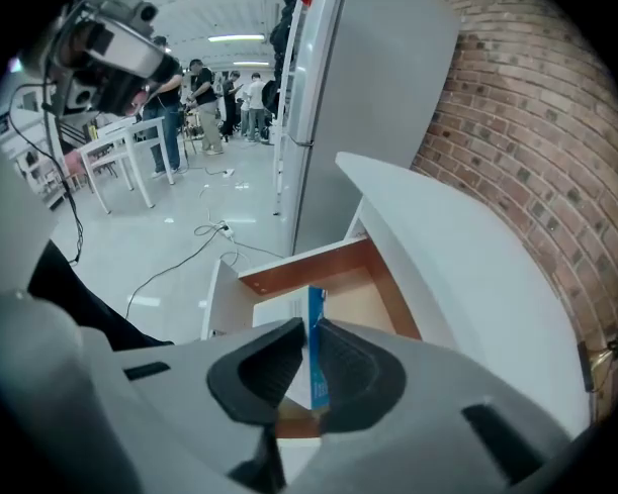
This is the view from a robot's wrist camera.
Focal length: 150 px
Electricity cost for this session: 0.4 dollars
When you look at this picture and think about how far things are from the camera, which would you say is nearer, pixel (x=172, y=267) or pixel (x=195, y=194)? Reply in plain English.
It's pixel (x=172, y=267).
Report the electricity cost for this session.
The electricity cost for this session is 0.4 dollars.
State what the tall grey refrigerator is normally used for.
Keeping food and drinks cold.
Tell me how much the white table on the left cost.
Can't tell from the photo.
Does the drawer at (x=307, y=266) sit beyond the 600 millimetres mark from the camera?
no
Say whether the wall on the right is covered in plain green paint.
No, the wall on the right has a brick pattern.
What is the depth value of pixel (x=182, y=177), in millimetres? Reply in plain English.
Looks like 1604 millimetres.
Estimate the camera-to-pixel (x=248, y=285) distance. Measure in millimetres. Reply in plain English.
Pixel (x=248, y=285) sits about 330 millimetres away.
